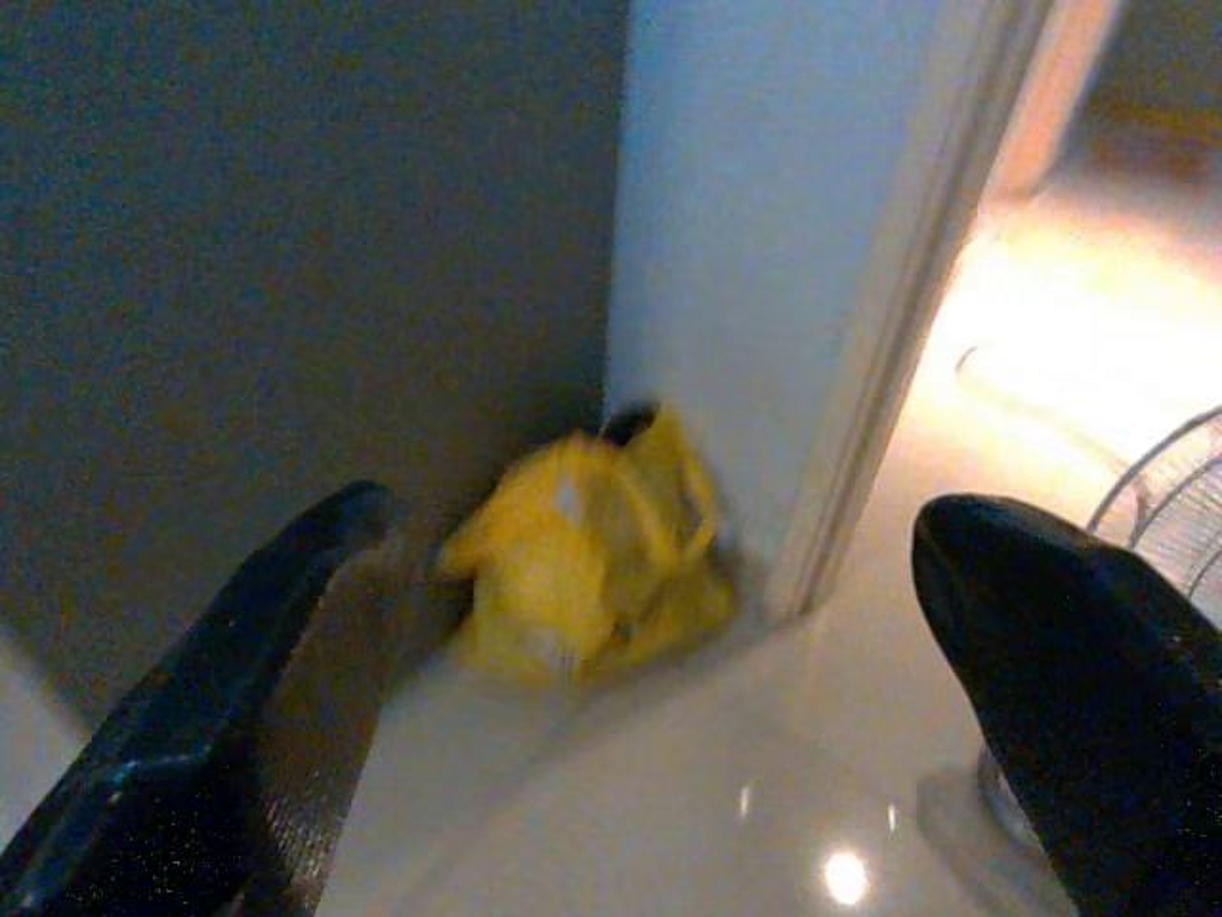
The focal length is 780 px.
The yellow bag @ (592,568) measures 0.27 m across.
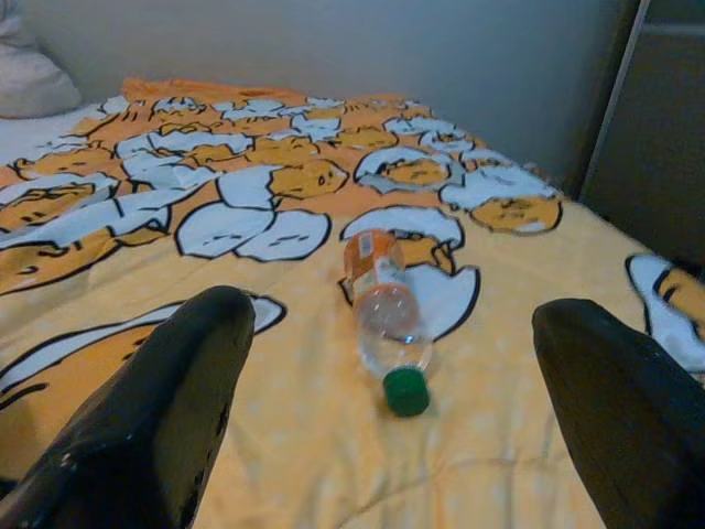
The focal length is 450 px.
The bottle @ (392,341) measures 0.05 m across.
